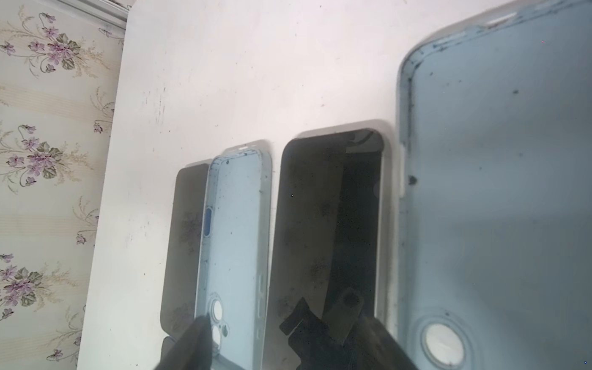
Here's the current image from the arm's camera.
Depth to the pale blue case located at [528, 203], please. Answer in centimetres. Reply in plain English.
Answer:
The depth of the pale blue case located at [528, 203] is 10.4cm.
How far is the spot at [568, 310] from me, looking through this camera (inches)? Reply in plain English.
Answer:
The spot at [568, 310] lies at roughly 3.8in from the camera.
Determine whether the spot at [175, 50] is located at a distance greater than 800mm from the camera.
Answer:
No
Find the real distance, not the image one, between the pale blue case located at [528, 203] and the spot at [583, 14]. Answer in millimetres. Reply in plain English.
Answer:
A straight line from the pale blue case located at [528, 203] to the spot at [583, 14] would be 61mm long.
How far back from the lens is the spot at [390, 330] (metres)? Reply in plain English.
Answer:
Relative to the camera, the spot at [390, 330] sits at a depth of 0.133m.
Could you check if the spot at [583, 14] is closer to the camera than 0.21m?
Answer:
Yes
